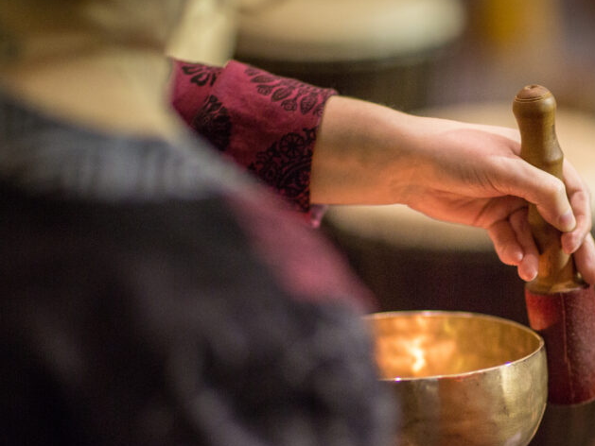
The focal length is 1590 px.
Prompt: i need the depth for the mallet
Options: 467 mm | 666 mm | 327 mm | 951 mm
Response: 951 mm

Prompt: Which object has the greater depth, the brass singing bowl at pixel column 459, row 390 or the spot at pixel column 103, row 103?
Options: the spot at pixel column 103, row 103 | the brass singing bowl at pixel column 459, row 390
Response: the brass singing bowl at pixel column 459, row 390

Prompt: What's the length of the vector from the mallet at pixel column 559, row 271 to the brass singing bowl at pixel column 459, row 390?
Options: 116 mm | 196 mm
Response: 116 mm

